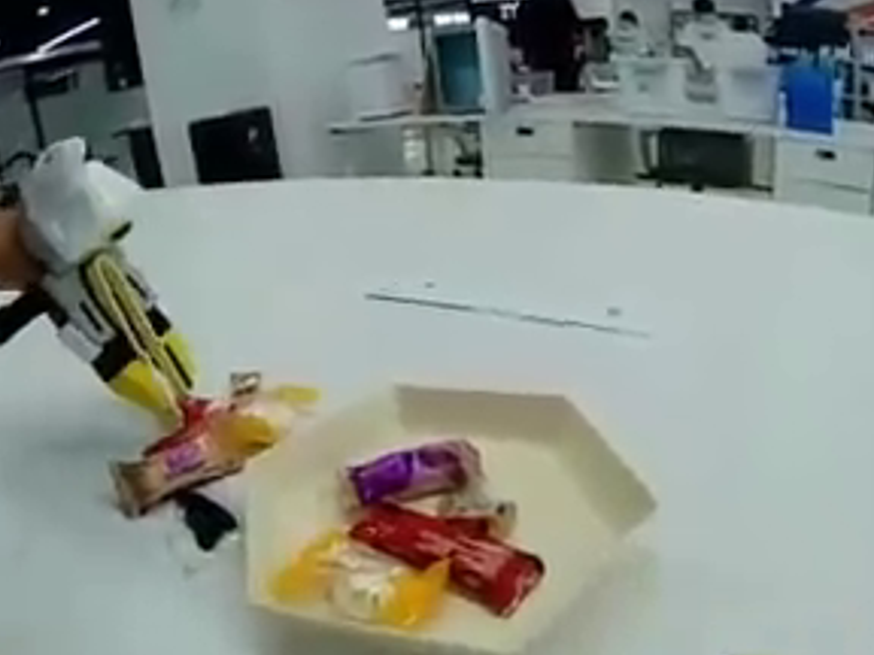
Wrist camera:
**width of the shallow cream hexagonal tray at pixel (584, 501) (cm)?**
20.3

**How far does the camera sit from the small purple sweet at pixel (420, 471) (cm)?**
35.2

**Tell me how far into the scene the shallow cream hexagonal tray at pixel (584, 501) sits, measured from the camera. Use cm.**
33.3

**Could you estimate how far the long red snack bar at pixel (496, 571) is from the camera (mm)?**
282

